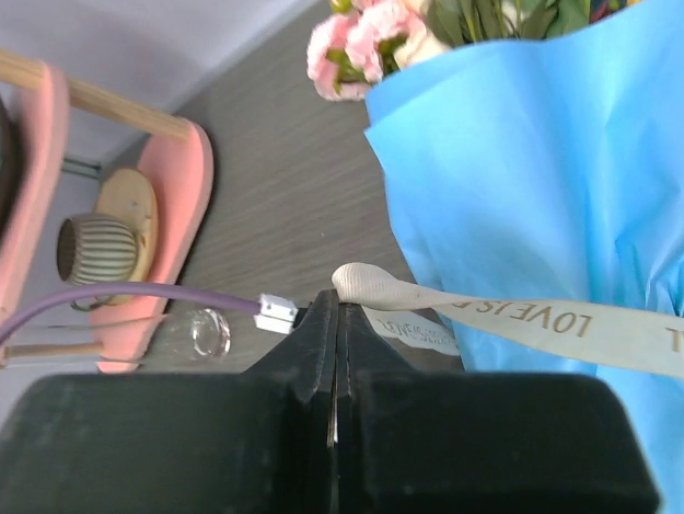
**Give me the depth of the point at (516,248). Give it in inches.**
That's 9.1 inches.

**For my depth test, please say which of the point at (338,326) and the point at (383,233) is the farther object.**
The farther one is the point at (383,233).

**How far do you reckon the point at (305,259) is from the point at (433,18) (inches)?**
Roughly 9.6 inches.

